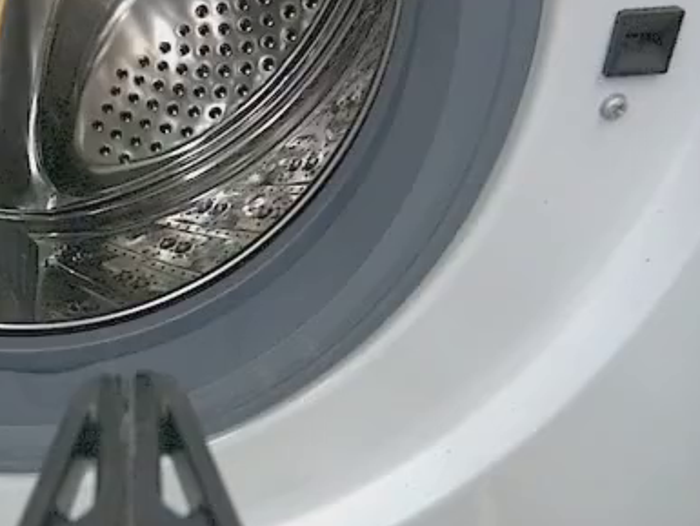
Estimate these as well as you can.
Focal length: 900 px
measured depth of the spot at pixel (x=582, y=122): 339 millimetres
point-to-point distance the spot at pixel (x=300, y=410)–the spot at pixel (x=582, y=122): 154 millimetres
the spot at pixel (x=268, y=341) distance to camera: 361 millimetres
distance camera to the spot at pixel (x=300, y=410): 379 millimetres
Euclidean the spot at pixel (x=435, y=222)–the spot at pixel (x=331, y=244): 48 millimetres
